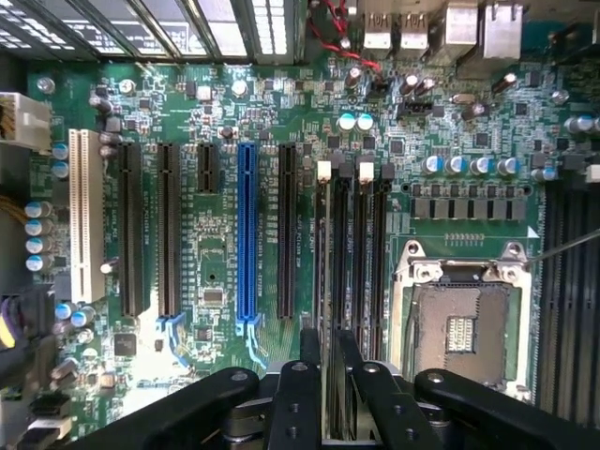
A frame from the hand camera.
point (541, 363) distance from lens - 8.0 inches
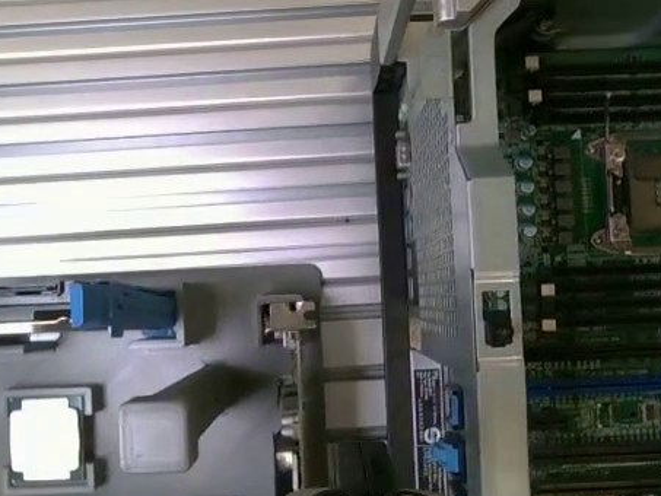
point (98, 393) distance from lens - 13.9 inches
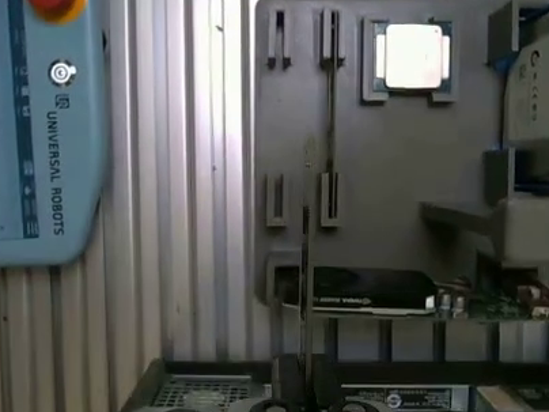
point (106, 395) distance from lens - 15.4 inches
